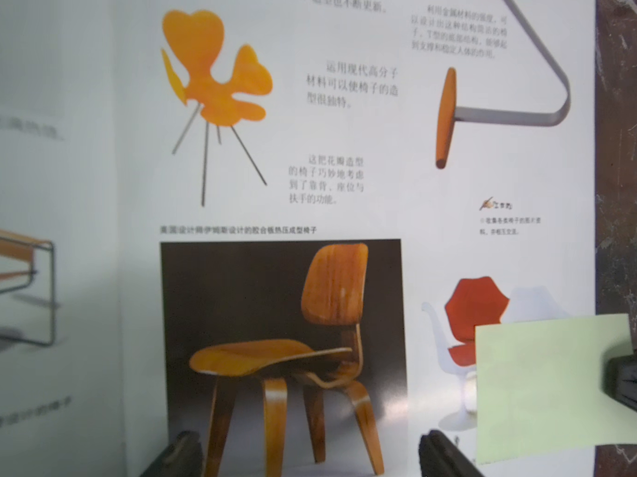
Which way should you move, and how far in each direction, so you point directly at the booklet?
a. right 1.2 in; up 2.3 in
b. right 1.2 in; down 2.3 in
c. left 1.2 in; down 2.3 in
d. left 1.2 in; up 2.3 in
d.
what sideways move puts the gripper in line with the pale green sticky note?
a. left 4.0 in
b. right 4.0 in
b.
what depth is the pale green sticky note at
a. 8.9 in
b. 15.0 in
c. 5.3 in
c.
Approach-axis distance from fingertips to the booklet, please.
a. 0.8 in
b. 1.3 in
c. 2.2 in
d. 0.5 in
b.
